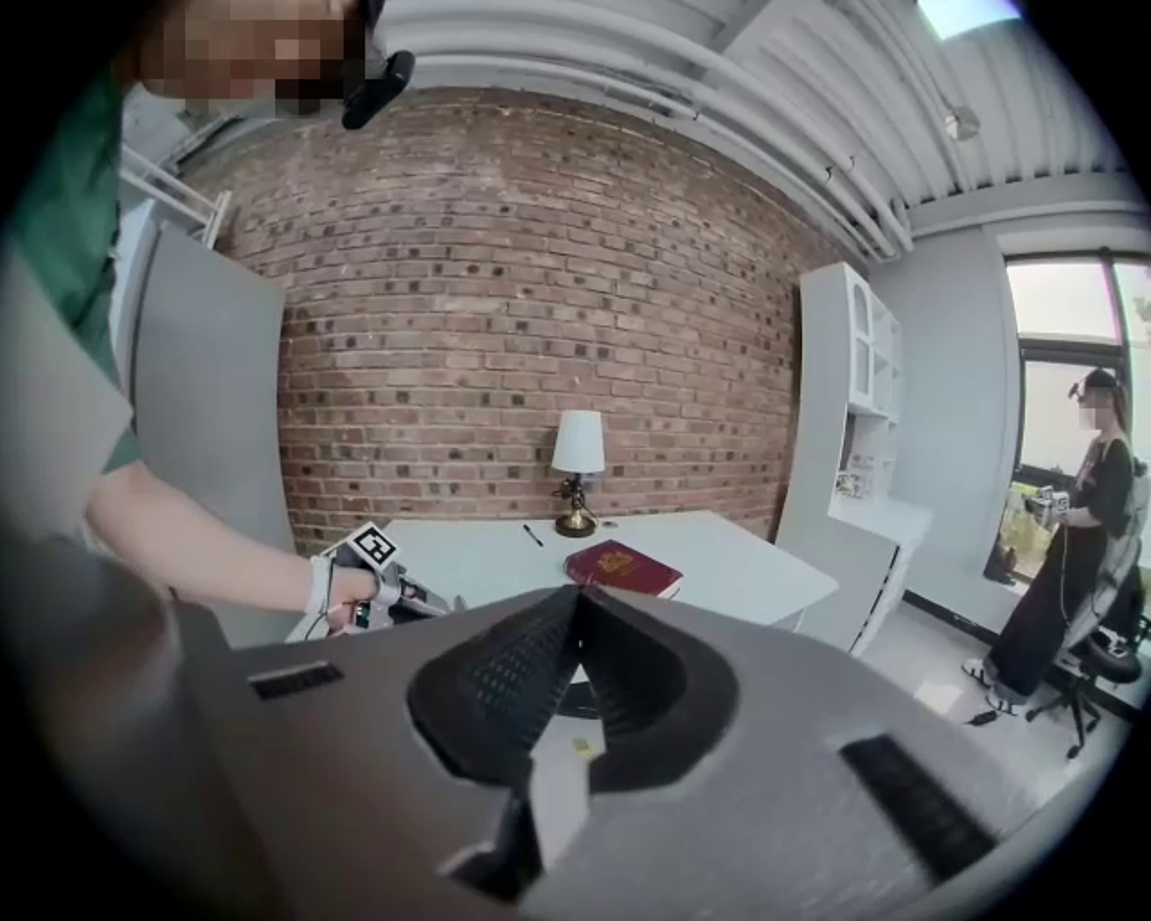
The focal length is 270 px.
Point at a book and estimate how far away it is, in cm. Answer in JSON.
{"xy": [608, 563], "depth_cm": 57.5}
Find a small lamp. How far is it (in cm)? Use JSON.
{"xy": [578, 456], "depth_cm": 74.4}
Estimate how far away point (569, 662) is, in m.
0.095
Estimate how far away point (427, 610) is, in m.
0.327
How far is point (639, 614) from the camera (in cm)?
8.1
